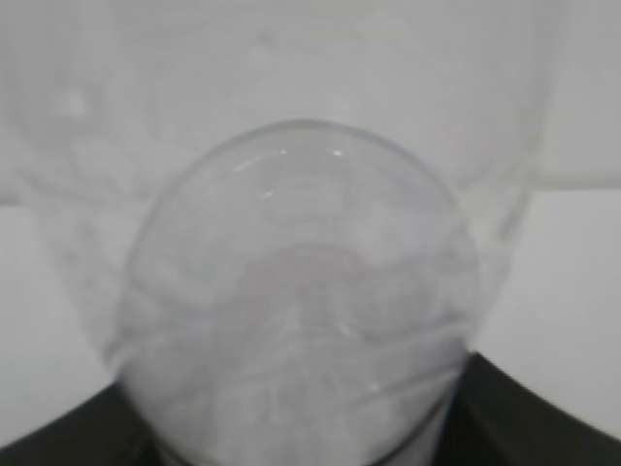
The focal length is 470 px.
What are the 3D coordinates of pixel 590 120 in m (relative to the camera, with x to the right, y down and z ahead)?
(0.200, -0.068, 0.346)

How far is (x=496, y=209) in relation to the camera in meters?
0.35

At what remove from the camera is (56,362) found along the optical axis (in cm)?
27.2

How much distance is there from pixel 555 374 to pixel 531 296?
5.3 cm

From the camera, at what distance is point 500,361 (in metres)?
0.24

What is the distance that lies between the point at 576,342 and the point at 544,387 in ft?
0.12

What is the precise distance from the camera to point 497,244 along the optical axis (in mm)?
316

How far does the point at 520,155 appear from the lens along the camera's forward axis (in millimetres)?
366

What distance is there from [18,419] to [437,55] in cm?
32.6

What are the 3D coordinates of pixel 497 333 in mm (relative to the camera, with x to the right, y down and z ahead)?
(98, 63, 256)

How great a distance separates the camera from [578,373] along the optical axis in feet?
0.76

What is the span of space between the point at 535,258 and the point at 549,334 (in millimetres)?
62

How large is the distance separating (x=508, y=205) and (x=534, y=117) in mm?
65

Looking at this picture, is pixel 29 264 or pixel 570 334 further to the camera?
pixel 29 264

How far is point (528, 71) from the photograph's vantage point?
0.33 metres

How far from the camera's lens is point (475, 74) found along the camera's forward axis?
0.33m

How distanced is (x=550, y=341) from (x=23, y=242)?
1.216 feet

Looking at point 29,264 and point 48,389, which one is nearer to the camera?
point 48,389

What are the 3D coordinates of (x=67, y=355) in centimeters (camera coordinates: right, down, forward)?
(-14.1, 8.0, 27.5)

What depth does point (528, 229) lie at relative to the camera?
325mm
